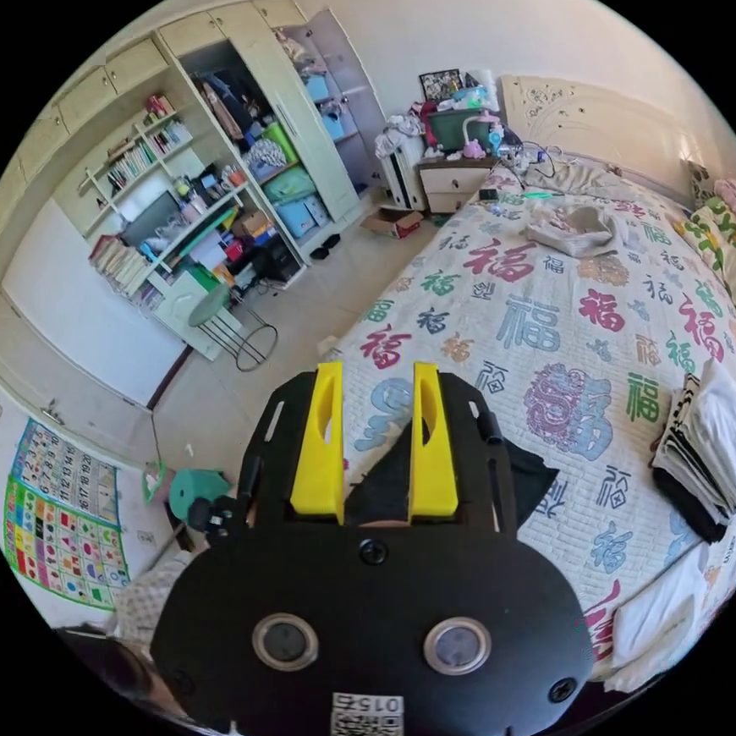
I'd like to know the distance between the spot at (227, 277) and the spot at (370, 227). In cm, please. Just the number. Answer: 129.4
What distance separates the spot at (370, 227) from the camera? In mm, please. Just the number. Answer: 1697
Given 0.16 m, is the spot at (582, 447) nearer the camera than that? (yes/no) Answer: no
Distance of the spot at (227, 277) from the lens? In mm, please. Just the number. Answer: 1789
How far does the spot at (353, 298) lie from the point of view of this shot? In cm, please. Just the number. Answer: 149.4
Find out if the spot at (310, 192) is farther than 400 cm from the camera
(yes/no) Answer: no
